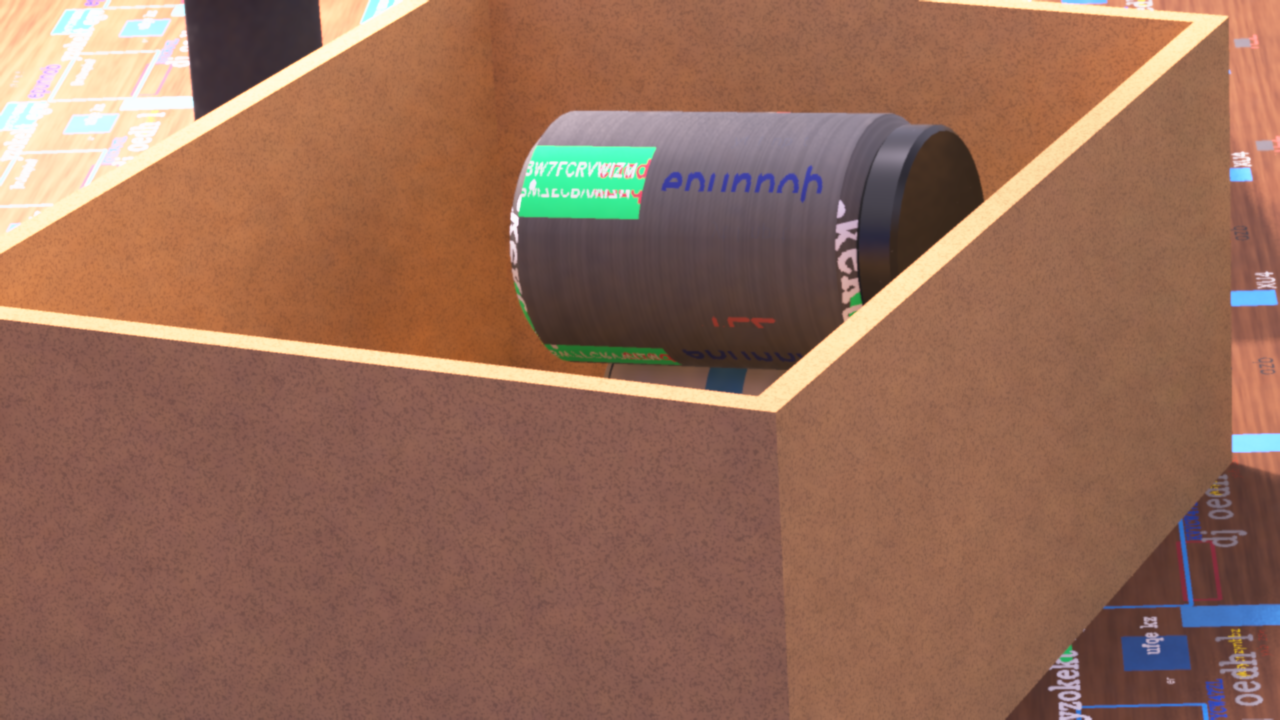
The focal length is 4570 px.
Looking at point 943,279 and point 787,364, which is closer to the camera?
point 943,279

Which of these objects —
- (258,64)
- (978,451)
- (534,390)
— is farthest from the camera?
(258,64)

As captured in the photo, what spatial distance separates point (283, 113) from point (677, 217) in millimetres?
153

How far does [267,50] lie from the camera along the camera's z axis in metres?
1.89

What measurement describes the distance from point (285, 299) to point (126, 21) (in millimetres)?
711

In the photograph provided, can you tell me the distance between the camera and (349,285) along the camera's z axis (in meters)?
1.66

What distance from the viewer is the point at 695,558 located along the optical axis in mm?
1310

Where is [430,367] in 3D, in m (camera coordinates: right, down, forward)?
(-0.061, 0.002, 1.329)

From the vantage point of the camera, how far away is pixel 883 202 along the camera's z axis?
1.52 metres

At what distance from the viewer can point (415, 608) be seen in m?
1.36

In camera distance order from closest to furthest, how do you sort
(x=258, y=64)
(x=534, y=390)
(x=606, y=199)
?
(x=534, y=390) < (x=606, y=199) < (x=258, y=64)

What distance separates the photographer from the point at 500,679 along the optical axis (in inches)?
53.32

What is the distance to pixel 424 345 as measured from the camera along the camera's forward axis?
5.632 ft

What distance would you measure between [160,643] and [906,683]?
9.02 inches

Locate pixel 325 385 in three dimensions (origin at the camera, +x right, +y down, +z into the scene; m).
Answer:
(-0.093, 0.007, 1.345)

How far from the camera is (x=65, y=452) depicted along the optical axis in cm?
139.5

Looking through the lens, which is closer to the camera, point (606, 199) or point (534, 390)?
point (534, 390)

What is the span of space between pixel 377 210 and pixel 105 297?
187 millimetres

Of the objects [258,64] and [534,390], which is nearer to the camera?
[534,390]

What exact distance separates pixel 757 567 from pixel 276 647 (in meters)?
0.17

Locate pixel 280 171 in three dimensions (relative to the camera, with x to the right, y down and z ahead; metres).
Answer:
(-0.126, -0.066, 1.603)

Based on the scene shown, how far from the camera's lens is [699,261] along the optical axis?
154.1 centimetres

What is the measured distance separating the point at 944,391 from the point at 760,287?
0.15 meters
